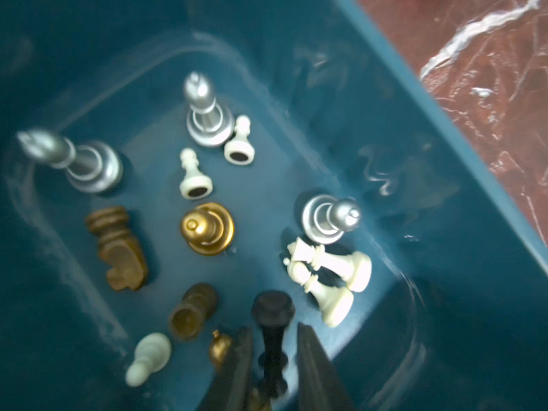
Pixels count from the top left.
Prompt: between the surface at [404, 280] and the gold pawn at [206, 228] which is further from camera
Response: The surface at [404, 280] is the farther one.

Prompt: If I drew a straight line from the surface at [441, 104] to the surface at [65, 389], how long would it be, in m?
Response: Around 0.238 meters, point to point.

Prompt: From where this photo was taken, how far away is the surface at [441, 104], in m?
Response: Looks like 0.152 meters.

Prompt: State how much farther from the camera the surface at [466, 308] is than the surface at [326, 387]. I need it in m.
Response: Around 0.045 meters, I think.

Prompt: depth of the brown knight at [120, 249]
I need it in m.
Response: That's 0.107 meters.

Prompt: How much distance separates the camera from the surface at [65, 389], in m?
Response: The surface at [65, 389] sits about 0.087 meters away.

